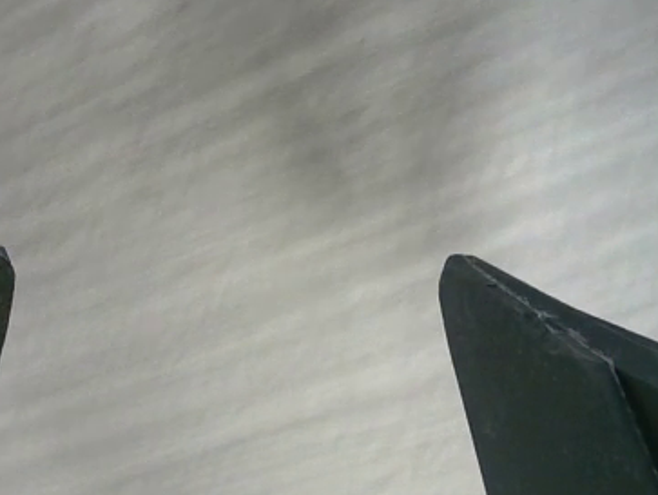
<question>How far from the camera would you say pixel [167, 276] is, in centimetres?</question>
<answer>21 centimetres</answer>
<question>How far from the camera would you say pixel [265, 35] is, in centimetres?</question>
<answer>18 centimetres</answer>
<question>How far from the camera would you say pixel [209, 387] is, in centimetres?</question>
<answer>22 centimetres</answer>
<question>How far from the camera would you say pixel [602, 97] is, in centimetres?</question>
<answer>18 centimetres</answer>
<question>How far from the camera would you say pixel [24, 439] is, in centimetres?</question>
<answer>24 centimetres</answer>
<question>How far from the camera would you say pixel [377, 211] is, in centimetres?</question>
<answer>20 centimetres</answer>
